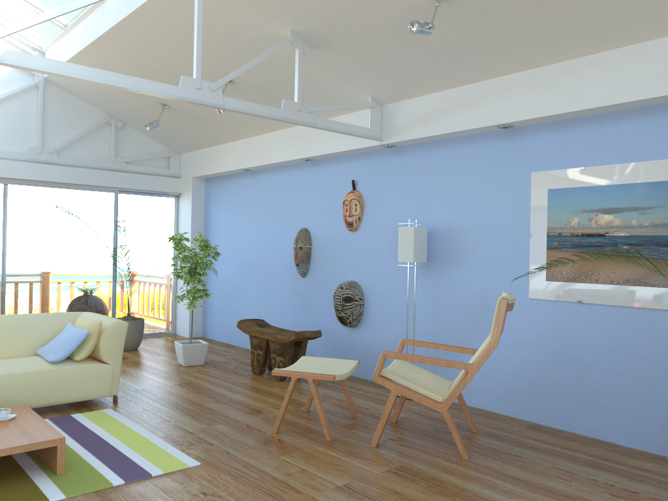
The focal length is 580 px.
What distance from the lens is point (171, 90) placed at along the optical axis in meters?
3.87

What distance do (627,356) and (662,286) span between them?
51 centimetres

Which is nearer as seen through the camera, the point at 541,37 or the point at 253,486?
the point at 253,486

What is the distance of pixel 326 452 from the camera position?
11.6 ft

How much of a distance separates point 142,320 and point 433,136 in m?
4.15

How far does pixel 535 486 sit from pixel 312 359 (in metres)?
1.82

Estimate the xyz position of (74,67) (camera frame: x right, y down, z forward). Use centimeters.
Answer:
(-155, -109, 346)

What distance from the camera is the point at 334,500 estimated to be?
2.86m

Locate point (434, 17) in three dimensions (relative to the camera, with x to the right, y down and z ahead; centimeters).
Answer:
(63, -146, 363)

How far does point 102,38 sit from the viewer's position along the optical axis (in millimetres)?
5594

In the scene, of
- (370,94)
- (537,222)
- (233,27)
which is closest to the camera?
(537,222)

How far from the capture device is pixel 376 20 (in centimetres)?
410

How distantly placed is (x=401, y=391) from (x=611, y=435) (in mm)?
1488

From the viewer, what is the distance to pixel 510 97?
4.23 meters

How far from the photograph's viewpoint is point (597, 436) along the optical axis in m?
3.91

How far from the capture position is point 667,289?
11.8ft

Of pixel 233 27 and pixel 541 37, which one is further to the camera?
pixel 233 27

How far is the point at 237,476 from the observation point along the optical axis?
3.14 m

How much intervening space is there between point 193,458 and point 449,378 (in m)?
2.32

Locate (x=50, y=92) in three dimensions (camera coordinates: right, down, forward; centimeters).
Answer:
(-347, -193, 709)

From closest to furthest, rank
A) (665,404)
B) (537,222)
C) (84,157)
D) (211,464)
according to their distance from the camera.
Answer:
(211,464), (665,404), (537,222), (84,157)

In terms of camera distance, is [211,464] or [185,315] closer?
[211,464]

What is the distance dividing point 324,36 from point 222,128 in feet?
8.81
